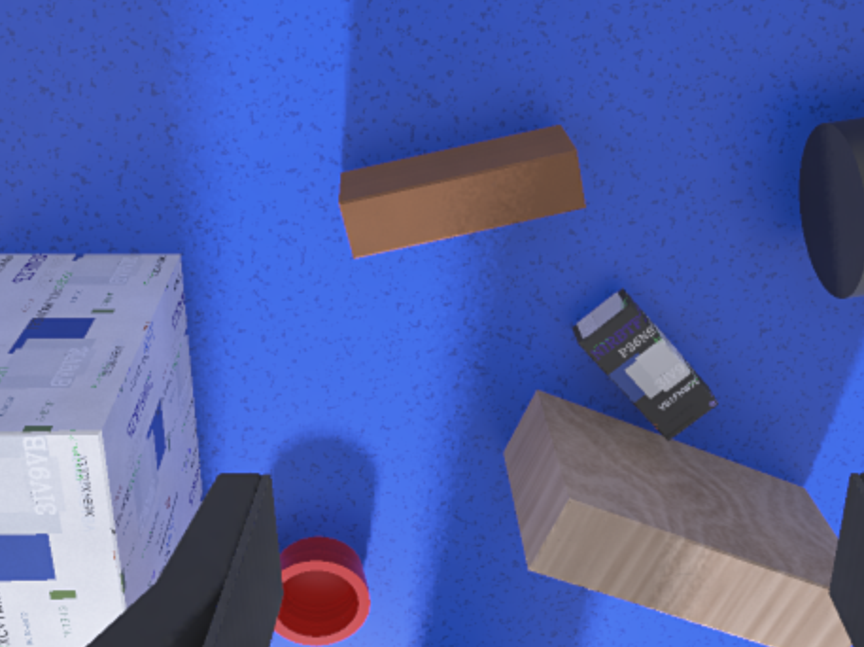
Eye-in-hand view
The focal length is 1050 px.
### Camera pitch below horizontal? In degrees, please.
65°

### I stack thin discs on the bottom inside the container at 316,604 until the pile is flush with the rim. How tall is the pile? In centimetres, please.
1.8 cm

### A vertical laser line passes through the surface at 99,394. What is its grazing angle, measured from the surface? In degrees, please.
0°

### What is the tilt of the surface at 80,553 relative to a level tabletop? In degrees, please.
0°

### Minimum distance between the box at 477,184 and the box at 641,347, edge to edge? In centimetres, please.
4.7 cm

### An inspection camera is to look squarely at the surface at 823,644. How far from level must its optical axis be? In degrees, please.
90°

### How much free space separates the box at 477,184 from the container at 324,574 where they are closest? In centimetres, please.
13.1 cm

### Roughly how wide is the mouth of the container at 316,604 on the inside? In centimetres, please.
3.3 cm

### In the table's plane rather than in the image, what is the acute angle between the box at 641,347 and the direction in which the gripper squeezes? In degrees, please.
50°

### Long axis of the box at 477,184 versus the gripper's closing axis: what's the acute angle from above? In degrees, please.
11°

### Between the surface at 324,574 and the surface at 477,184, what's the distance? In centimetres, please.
18.7 cm

